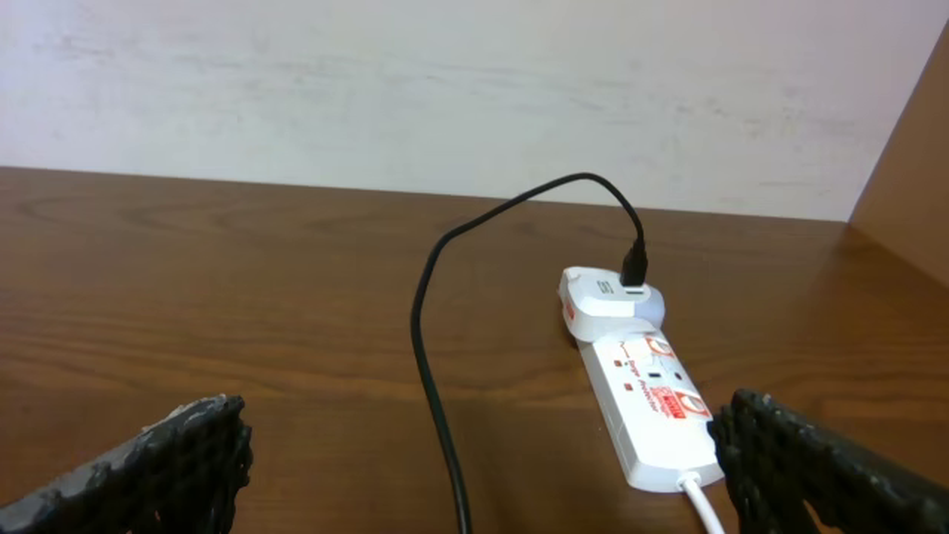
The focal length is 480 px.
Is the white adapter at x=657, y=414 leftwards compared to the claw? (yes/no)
No
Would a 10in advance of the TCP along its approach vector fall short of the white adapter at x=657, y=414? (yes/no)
No
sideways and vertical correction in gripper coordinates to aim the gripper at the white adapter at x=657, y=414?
4.6in right, 5.5in down
